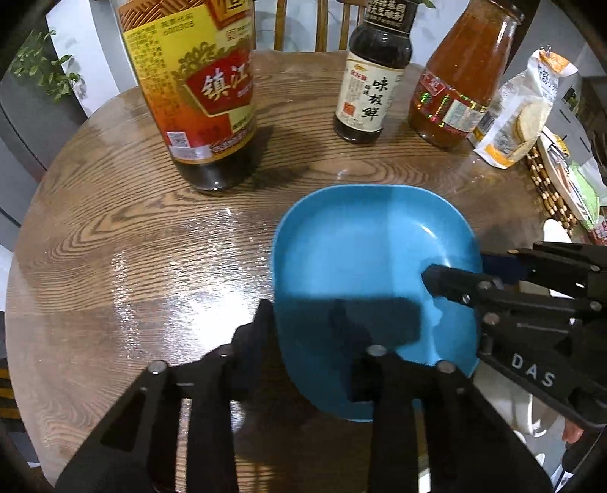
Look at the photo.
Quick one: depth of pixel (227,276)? 135 millimetres
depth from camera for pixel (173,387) 62 millimetres
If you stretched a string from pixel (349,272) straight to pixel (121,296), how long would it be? 156 millimetres
